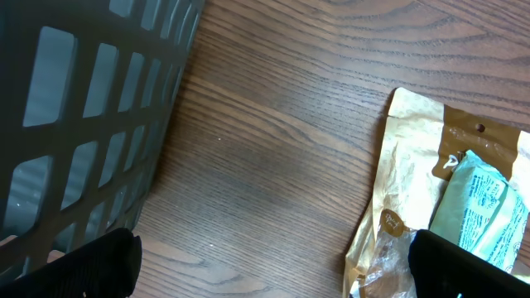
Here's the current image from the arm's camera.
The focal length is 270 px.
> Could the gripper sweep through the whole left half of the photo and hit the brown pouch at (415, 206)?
No
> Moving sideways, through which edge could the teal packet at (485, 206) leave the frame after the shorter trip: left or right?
Right
